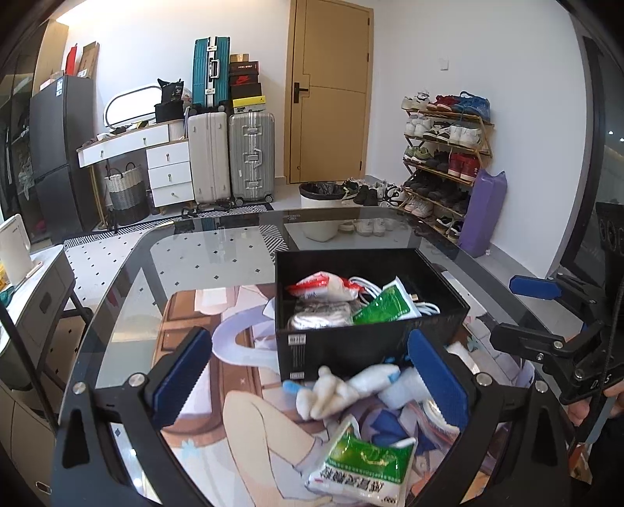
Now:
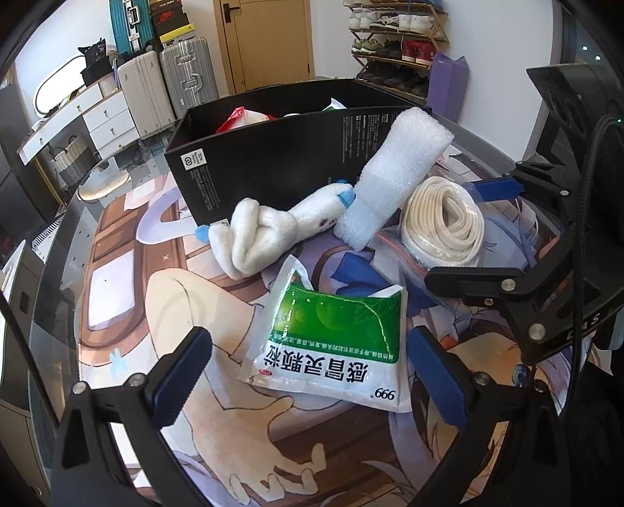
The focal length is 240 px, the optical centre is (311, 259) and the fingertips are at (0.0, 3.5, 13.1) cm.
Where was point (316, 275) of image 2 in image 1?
[360, 423]
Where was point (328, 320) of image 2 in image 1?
[366, 458]
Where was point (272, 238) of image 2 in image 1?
[340, 403]
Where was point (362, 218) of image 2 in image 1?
[402, 396]
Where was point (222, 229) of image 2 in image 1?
[309, 393]
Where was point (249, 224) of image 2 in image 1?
[329, 394]
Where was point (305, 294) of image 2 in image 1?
[356, 442]
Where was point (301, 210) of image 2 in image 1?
[362, 383]
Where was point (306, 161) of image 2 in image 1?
[373, 349]
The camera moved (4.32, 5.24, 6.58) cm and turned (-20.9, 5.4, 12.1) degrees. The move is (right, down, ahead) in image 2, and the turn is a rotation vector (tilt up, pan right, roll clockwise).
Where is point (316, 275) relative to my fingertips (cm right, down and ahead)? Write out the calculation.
Same point in image 1: (360, 423)
Lens distortion: too large to triangulate
Estimated depth ≈ 14.4 cm
Right of the camera = (x - centre x) × depth / focal length = (316 - 311) × 14.4 / 240 = 0.3 cm
Down from the camera = (y - centre y) × depth / focal length = (275 - 259) × 14.4 / 240 = 1.0 cm
From the fingertips = (right, down, depth) - fingertips = (0.3, 1.0, 14.4) - (0.0, 3.5, 13.1) = (0.3, -2.5, 1.3) cm
Between the fingers? no
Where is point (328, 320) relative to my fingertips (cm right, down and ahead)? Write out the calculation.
Same point in image 1: (366, 458)
Lens distortion: too large to triangulate
Estimated depth ≈ 10.8 cm
Right of the camera = (x - centre x) × depth / focal length = (328 - 311) × 10.8 / 240 = 0.8 cm
Down from the camera = (y - centre y) × depth / focal length = (320 - 259) × 10.8 / 240 = 2.7 cm
From the fingertips = (right, down, depth) - fingertips = (0.8, 2.7, 10.8) - (0.0, 3.5, 13.1) = (0.8, -0.8, -2.3) cm
Between the fingers? maybe
